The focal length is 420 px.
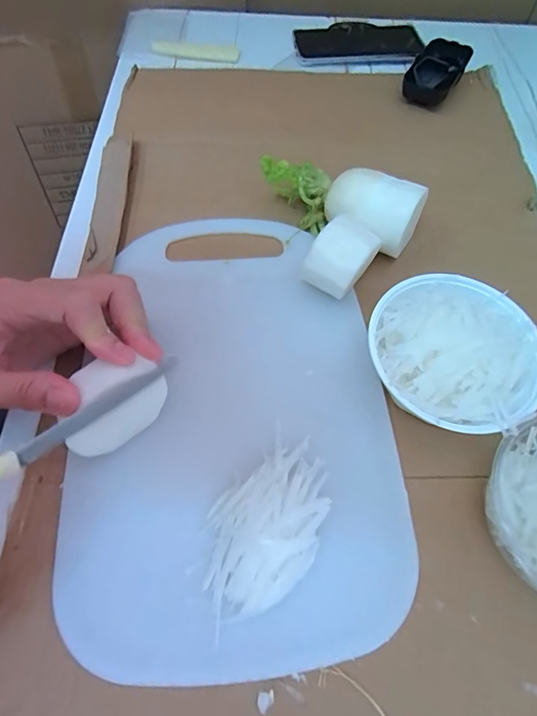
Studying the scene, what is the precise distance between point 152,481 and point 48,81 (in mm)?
625

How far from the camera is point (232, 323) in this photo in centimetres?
32.4

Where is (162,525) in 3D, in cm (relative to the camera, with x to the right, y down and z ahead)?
(-6.4, 10.1, 26.1)

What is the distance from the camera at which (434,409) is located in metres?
0.257

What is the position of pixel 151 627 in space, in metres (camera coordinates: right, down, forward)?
(-0.064, 0.144, 0.236)

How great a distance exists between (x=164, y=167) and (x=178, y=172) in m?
0.015

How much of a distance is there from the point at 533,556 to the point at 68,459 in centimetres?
27.4

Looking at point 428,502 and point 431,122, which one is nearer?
point 428,502

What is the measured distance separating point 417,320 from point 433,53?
1.312 feet

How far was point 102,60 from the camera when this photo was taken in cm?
58.1

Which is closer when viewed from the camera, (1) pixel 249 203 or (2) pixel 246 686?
(2) pixel 246 686

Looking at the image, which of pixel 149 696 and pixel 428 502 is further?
pixel 428 502

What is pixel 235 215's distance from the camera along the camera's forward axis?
37.2cm

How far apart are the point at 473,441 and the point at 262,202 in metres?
0.265

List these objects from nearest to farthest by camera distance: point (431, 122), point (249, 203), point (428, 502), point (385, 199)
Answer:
point (428, 502)
point (385, 199)
point (249, 203)
point (431, 122)

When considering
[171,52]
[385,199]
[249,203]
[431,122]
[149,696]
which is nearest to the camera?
[149,696]

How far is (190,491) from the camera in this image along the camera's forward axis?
0.878ft

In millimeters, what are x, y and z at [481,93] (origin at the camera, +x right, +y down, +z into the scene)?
(255, -318, 481)

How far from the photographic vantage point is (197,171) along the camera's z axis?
1.287ft

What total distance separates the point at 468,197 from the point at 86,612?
0.442 metres

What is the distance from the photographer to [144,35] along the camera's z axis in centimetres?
50.6

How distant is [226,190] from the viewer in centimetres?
38.6

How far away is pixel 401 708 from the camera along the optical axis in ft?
0.749
